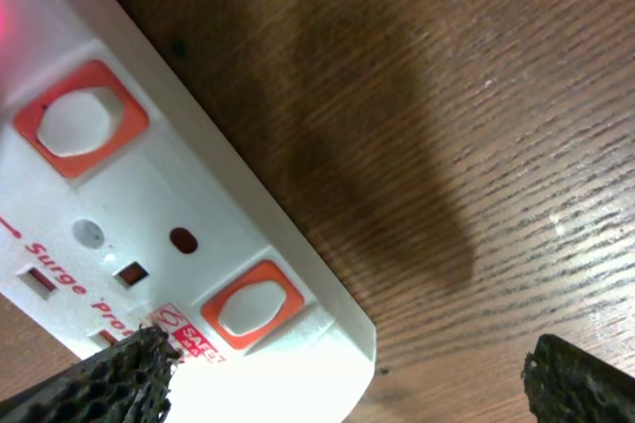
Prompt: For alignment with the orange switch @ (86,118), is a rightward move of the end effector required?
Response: nope

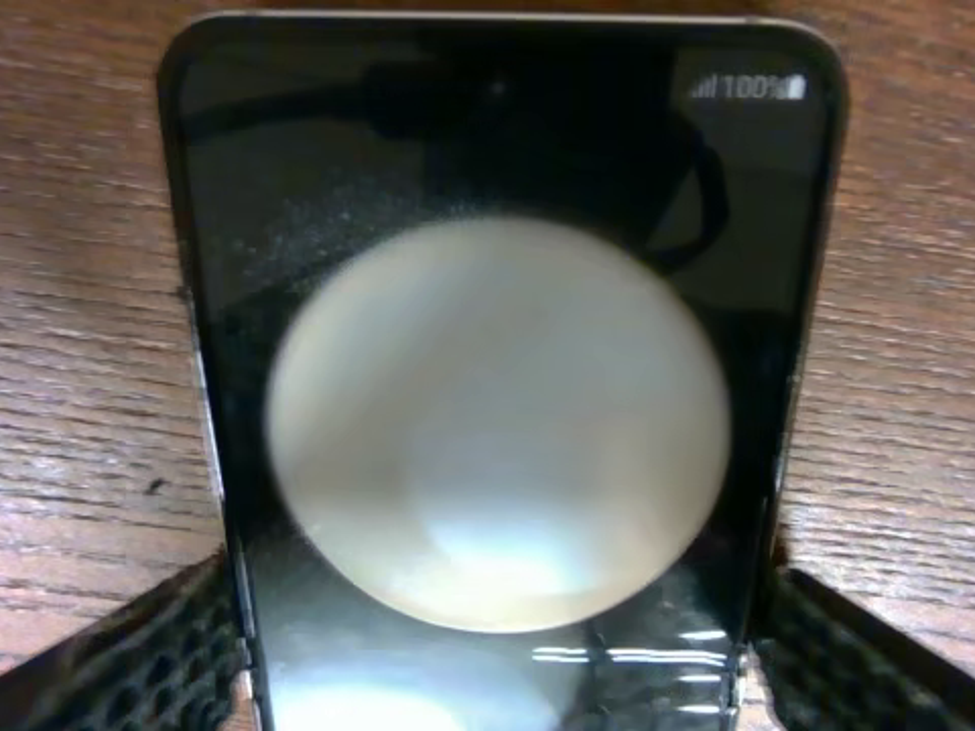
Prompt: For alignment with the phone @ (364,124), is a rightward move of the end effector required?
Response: nope

